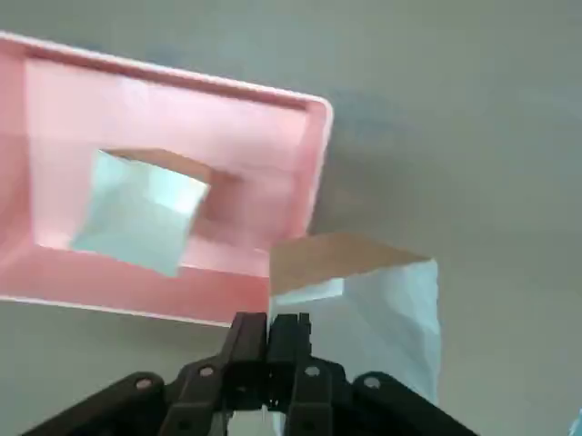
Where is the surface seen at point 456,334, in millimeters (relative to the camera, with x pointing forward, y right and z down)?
(514, 240, 166)

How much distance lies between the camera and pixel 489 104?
40.7 centimetres

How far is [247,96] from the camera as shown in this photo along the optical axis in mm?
383

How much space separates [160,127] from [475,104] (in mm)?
361

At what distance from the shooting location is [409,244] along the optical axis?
460mm

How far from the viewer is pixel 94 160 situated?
40.1 cm

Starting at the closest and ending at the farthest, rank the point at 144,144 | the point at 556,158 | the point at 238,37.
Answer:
1. the point at 238,37
2. the point at 144,144
3. the point at 556,158

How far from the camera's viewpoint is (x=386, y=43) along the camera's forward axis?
1.241 ft

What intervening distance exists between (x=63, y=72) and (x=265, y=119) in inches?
8.52

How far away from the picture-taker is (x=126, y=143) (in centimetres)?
39.5

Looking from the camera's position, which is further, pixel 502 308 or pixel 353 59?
pixel 502 308

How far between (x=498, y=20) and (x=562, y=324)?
1.436 feet

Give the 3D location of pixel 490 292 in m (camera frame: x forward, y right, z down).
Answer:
(0.493, 0.278, 0.099)

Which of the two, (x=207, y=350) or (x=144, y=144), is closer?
(x=144, y=144)

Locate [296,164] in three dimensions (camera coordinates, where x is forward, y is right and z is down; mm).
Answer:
(415, 4, -67)

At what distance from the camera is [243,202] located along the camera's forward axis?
1.397 feet

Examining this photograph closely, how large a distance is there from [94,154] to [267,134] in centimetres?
19.8

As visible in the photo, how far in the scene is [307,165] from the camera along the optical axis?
361 millimetres

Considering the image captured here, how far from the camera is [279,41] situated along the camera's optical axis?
1.218ft

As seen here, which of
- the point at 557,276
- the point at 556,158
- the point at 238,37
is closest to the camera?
the point at 238,37

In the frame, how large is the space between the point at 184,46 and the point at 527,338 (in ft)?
2.006

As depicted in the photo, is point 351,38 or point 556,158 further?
point 556,158

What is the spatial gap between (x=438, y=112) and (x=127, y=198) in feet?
1.129
